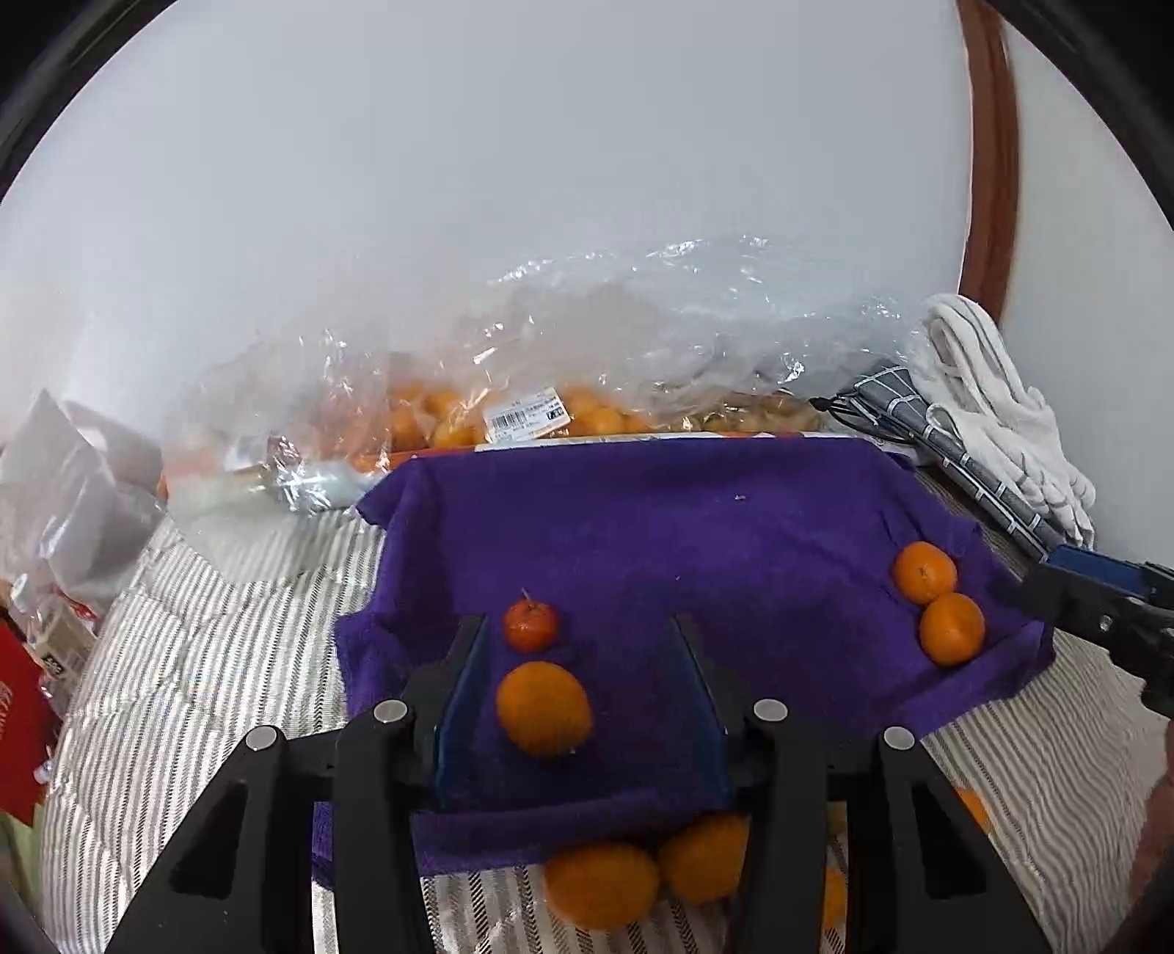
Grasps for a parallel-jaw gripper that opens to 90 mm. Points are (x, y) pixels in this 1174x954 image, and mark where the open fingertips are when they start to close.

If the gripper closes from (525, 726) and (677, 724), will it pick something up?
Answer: No

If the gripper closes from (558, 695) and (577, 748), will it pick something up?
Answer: No

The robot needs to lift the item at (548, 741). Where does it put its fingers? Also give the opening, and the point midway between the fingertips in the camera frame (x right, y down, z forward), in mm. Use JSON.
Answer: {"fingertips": [[472, 732], [617, 717]], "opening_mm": 55, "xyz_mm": [-14, 80, 153]}

